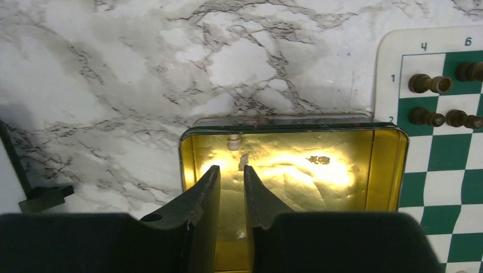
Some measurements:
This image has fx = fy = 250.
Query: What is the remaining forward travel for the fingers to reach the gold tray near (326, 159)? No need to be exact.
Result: About 55 mm
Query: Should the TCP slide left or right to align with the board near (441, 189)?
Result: Right
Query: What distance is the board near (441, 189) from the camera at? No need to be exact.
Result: About 245 mm
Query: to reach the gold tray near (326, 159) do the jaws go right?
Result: Yep
